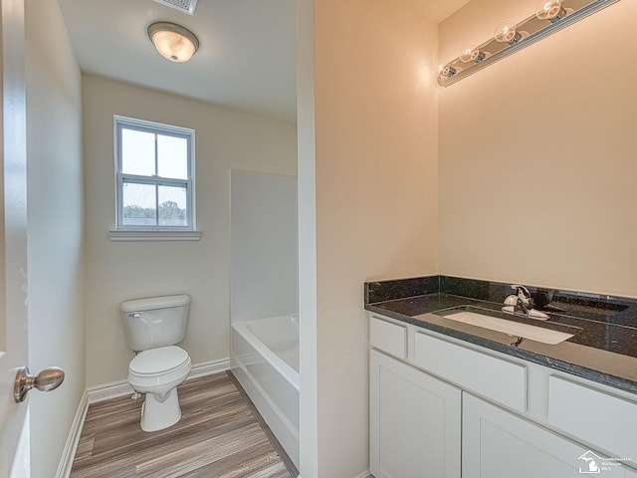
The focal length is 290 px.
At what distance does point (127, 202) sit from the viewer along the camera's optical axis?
90.4 inches

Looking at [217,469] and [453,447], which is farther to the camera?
[217,469]

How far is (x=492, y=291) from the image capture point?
4.88ft

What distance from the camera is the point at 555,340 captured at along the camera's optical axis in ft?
3.45

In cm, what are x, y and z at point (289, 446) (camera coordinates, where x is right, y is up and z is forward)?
(-17, -118, 163)

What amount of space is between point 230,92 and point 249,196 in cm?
89

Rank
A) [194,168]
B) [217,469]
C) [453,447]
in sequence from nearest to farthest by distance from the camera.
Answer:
[453,447] → [217,469] → [194,168]

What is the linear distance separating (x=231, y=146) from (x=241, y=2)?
1325 millimetres

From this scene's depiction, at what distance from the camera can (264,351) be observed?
80.7 inches

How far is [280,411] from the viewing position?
1731 millimetres

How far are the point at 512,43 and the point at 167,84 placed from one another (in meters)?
2.28

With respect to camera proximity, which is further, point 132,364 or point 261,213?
point 261,213

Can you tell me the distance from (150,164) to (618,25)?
287 centimetres

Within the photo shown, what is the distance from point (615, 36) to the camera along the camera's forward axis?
3.62 feet

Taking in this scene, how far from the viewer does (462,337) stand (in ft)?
3.29

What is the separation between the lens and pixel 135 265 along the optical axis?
2.28 meters

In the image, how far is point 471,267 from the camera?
1.60 m

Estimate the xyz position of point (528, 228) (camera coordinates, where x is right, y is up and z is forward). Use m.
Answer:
(1.00, 0.05, 1.37)

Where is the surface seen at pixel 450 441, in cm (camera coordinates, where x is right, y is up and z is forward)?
(49, -75, 106)

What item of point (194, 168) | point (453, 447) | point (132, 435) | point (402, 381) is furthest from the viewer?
point (194, 168)

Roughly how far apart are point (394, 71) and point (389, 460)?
189 cm

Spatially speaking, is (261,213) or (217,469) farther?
(261,213)

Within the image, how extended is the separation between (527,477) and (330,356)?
0.75 meters
